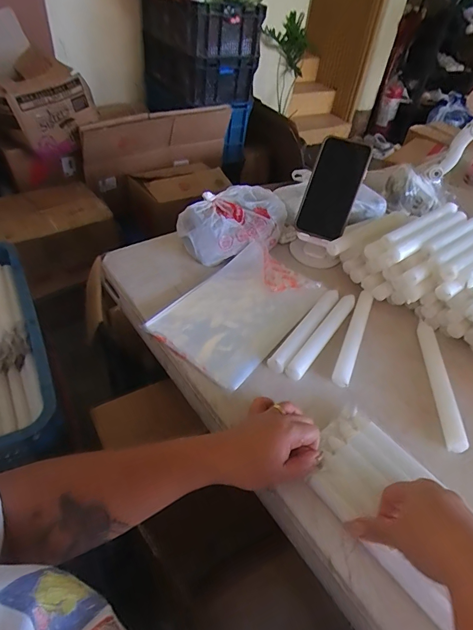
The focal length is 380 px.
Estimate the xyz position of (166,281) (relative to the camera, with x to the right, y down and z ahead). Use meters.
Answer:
(-0.113, -0.053, 0.611)

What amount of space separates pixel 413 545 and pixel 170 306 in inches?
15.52

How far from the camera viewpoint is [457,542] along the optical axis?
0.27 m

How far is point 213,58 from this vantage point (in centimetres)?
193.0

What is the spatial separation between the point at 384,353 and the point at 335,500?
0.745ft

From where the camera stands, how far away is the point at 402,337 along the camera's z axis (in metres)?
0.56

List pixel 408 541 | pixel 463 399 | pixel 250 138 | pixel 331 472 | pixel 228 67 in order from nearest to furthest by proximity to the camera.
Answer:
pixel 408 541 → pixel 331 472 → pixel 463 399 → pixel 228 67 → pixel 250 138

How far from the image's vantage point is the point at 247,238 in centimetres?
64.3

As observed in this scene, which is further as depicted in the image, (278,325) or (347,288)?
(347,288)

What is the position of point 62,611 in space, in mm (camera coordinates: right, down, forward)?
(-108, 185, 236)

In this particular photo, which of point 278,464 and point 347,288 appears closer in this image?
point 278,464

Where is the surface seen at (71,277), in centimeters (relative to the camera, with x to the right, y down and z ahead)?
(-57.2, -13.0, 131.1)

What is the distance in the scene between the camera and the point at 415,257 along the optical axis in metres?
0.56

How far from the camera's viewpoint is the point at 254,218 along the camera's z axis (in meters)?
0.65

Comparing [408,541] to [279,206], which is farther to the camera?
[279,206]

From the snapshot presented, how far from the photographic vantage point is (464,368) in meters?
0.54

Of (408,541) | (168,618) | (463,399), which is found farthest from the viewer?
(168,618)

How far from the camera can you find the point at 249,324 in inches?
21.42

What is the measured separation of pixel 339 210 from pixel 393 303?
17.7cm

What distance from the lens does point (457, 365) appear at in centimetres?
54.4

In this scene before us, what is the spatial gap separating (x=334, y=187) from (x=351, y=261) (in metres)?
0.13

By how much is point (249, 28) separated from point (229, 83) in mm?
293

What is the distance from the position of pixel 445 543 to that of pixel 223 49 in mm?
2252
